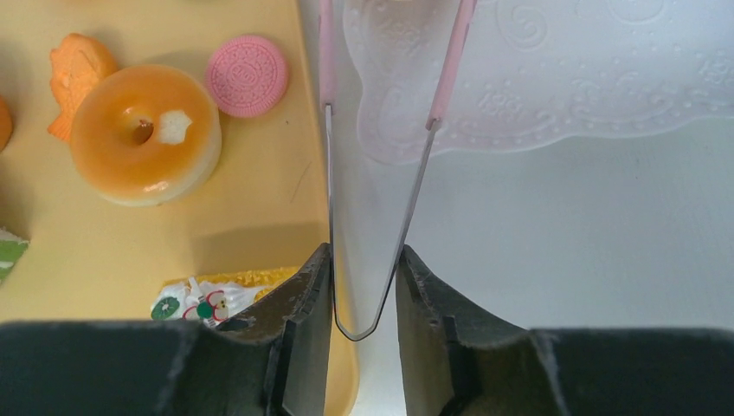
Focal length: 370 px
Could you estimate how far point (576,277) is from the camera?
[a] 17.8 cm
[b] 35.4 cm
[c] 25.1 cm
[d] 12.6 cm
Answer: [a]
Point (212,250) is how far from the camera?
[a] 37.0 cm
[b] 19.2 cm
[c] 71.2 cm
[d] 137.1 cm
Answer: [b]
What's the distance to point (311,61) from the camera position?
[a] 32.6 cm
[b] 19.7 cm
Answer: [b]
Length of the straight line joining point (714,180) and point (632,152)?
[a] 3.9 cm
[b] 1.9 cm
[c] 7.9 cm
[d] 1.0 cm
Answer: [a]
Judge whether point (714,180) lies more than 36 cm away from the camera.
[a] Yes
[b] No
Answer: [b]
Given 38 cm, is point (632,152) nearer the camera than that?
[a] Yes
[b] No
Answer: [a]
